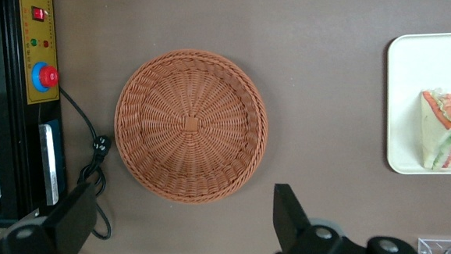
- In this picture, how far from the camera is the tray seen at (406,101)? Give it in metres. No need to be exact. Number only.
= 0.58
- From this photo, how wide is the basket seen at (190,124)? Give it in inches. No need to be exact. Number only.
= 11
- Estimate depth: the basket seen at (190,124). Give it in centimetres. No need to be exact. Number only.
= 61
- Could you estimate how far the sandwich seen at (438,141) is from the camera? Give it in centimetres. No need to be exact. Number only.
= 51
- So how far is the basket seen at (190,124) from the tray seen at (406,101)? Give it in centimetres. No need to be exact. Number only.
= 42
